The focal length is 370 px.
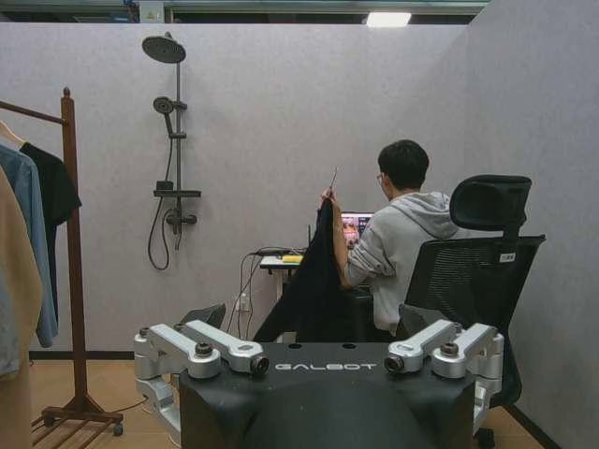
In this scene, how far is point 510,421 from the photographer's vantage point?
1724 millimetres

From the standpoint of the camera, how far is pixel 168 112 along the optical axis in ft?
7.114

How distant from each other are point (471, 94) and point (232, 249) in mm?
1783

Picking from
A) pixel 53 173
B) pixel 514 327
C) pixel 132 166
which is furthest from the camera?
pixel 132 166

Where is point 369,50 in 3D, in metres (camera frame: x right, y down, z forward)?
(0.465, -1.118, 2.300)

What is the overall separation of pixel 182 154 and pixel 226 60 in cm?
65.7

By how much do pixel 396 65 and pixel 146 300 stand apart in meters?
2.218

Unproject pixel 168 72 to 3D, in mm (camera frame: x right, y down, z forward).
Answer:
(-804, -982, 2312)

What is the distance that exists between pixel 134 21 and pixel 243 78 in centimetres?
233.5

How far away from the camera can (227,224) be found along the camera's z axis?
2371 mm

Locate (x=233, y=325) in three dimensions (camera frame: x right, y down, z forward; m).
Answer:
(-0.407, 0.651, 2.402)

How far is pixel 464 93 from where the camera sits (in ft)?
7.590

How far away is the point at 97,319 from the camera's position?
7.909ft

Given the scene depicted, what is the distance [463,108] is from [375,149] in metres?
0.622

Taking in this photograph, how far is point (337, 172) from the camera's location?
7.679ft

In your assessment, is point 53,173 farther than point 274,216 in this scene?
No

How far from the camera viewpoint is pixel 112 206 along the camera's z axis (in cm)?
236.5

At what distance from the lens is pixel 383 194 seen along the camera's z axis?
2.337 meters

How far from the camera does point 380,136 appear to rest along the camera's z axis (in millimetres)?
2333

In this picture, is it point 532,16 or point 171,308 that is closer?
point 532,16

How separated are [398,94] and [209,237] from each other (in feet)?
4.965

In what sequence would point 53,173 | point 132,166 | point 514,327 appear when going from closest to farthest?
point 53,173 → point 514,327 → point 132,166

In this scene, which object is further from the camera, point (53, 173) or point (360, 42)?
point (360, 42)
